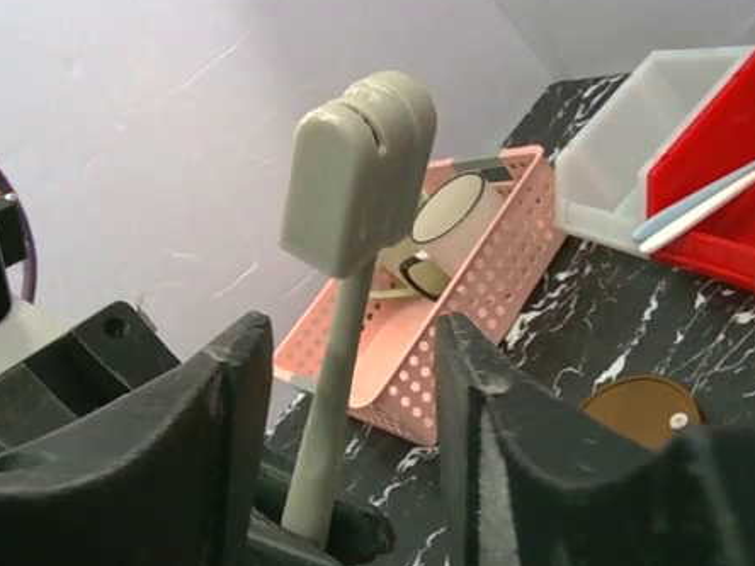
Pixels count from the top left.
(1) depth of the white cup near (458, 209)
Solution: 67.5 centimeters
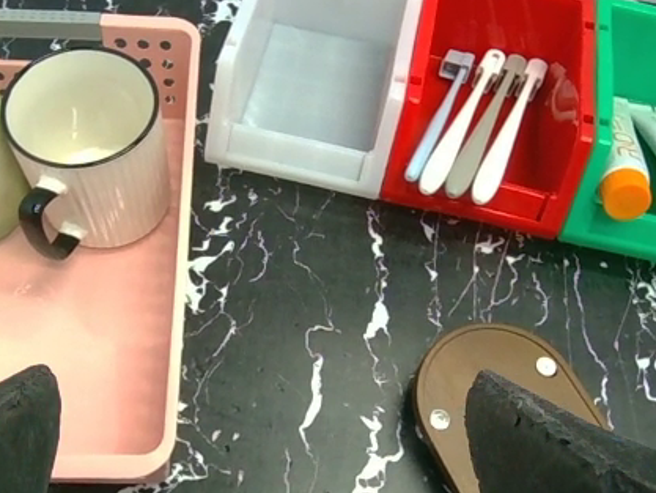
(2) depth of the white bin near (320, 44)
Solution: 54.2 centimeters
